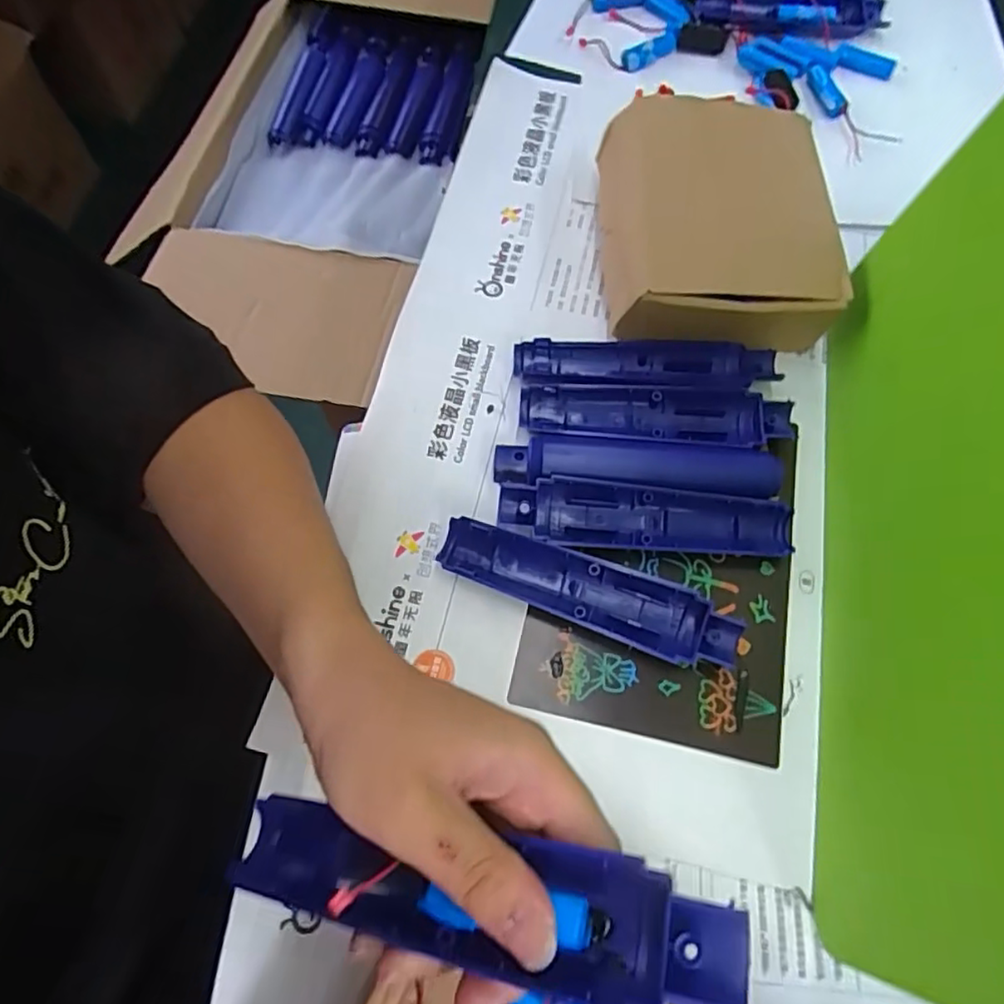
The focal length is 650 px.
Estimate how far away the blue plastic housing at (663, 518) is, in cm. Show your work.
Edges: (498, 505), (790, 533)
True size ≈ 17.0 cm
Size in pixels = √((790 - 498)² + (533 - 505)²) = 293 px
Distance from the camera = focal length · true size / size in pixels = 650 · 17.0 / 293 = 37.7 cm
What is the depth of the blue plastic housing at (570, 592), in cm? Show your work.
Edges: (447, 532), (737, 649)
True size ≈ 17.4 cm
Size in pixels = √((737 - 447)² + (649 - 532)²) = 313 px
Distance from the camera = focal length · true size / size in pixels = 650 · 17.4 / 313 = 36.1 cm
